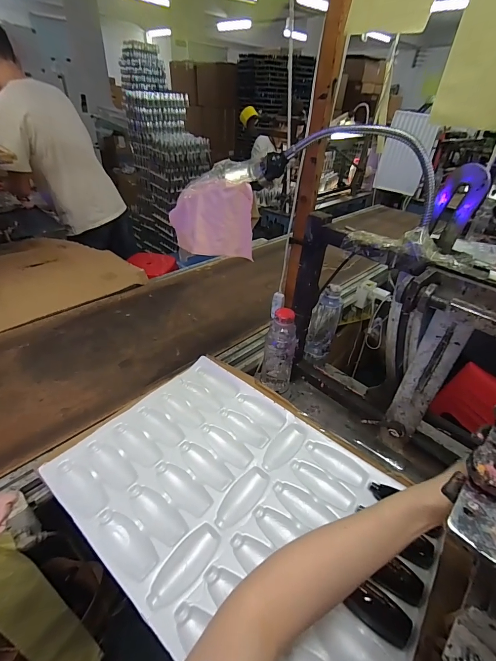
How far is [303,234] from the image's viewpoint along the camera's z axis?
571 mm

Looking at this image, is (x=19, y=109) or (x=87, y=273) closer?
(x=87, y=273)

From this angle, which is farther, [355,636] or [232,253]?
[232,253]

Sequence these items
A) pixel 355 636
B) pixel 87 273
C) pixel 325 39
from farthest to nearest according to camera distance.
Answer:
pixel 87 273 → pixel 325 39 → pixel 355 636

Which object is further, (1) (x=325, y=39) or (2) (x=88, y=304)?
(2) (x=88, y=304)

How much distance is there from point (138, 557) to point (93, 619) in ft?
2.508

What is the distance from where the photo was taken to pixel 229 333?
3.112 feet

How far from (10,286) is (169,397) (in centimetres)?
80.9

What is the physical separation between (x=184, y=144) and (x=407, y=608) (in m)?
2.886

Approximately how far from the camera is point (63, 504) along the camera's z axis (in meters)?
0.479

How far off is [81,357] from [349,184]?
240.9 cm

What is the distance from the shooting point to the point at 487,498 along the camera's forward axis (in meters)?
0.215

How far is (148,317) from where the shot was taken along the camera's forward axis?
1011 millimetres

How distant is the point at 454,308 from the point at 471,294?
0.044 metres

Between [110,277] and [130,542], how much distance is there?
0.938m

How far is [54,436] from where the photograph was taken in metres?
0.657

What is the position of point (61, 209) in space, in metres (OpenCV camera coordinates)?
(-0.933, -0.607, 1.613)

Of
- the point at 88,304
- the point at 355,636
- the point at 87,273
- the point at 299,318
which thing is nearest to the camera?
the point at 355,636

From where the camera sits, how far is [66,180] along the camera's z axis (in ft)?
5.026

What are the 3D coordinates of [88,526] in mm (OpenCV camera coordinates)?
(-227, 279, 458)

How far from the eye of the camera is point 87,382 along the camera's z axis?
0.775m

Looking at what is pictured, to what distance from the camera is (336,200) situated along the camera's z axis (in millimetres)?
2375

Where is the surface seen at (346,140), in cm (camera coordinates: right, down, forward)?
(68.5, -132.7, 225.2)
